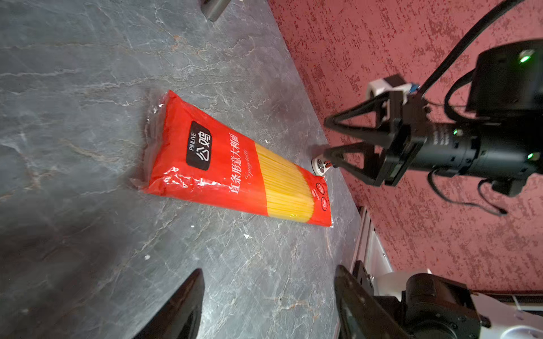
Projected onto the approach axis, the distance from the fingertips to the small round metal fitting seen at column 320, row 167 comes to 29.4 cm.
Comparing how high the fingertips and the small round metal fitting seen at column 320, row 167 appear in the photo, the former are lower.
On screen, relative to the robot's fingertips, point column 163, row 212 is higher.
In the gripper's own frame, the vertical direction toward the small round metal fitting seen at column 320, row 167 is down.
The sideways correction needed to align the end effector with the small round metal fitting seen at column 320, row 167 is 11.1 cm right.
